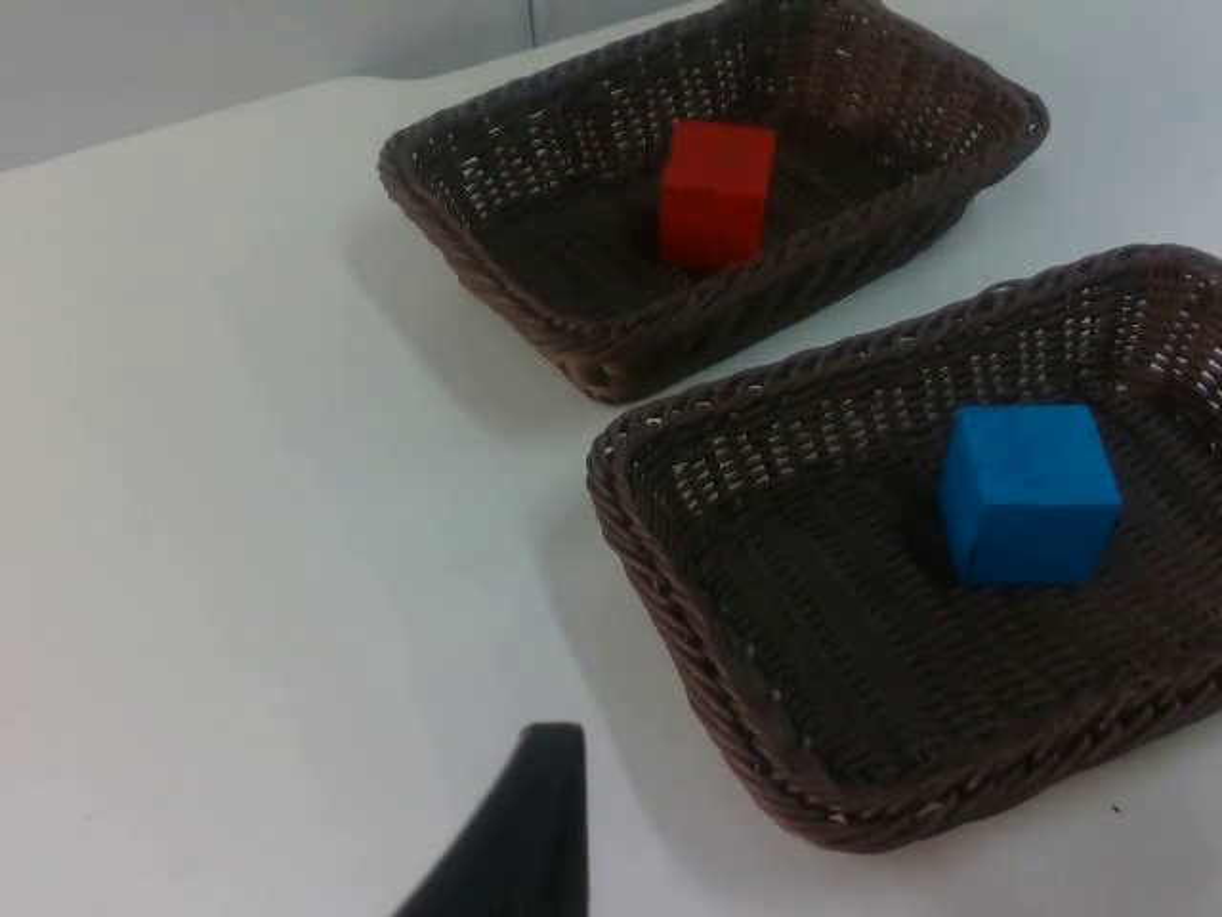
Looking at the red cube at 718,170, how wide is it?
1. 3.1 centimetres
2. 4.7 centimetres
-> 2. 4.7 centimetres
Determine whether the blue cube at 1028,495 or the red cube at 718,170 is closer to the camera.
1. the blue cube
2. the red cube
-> 1. the blue cube
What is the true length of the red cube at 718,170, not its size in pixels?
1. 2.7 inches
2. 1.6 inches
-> 1. 2.7 inches
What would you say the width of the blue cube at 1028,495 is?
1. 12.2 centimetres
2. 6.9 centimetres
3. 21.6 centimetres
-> 2. 6.9 centimetres
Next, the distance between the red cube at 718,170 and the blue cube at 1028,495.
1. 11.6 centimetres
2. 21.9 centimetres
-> 2. 21.9 centimetres
